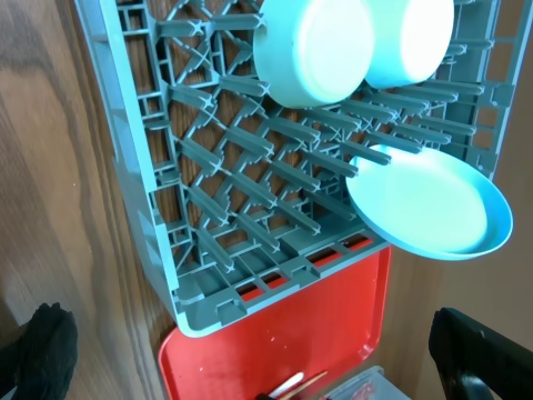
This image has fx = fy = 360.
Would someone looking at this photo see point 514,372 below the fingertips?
Yes.

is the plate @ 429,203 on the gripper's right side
Yes

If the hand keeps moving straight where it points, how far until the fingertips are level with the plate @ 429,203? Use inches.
It's 12.2in.

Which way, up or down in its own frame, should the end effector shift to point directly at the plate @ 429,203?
Go down.

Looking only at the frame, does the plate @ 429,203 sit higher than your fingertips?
Yes.

